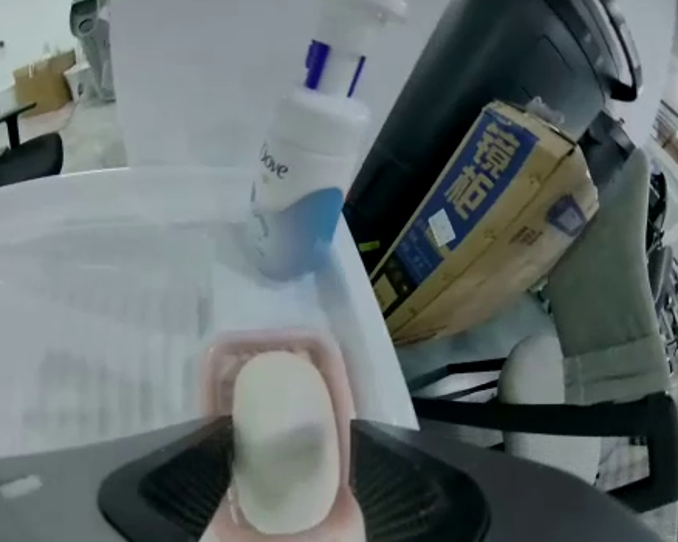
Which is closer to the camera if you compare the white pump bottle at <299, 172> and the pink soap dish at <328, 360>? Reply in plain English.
When the white pump bottle at <299, 172> and the pink soap dish at <328, 360> are compared by distance to the camera, the closer is the white pump bottle.
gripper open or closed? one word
Open
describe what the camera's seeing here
A gripper's two black fingers are on either side of a white bar of soap in a pink dish, with a Dove pump bottle behind it on a white surface and a cardboard box and chair off to the right.
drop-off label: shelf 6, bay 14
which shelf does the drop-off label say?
The label says shelf 6.
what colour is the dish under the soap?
Light pink
